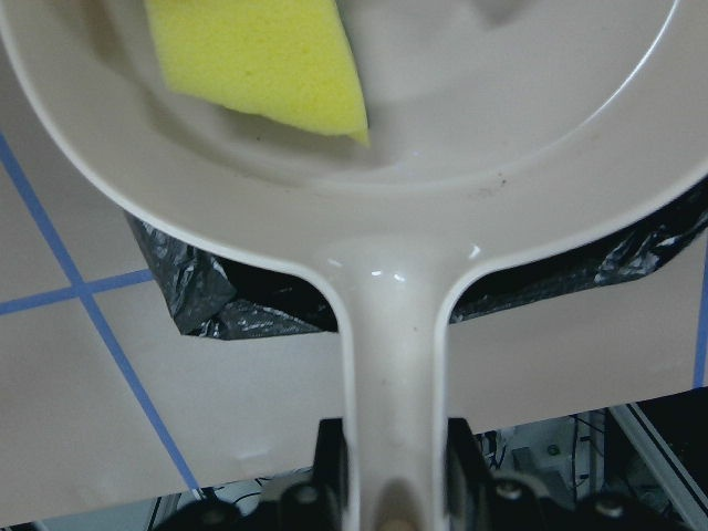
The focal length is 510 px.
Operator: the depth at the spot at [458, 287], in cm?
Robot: It's 14.7 cm away.
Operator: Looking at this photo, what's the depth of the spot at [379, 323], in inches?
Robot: Roughly 5.9 in from the viewpoint.
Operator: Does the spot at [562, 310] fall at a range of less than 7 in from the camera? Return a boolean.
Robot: False
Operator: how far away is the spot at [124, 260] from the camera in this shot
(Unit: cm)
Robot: Around 37.1 cm.
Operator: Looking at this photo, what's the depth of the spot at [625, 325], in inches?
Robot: Looks like 16.7 in.
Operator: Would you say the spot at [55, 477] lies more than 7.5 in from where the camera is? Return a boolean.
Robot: True
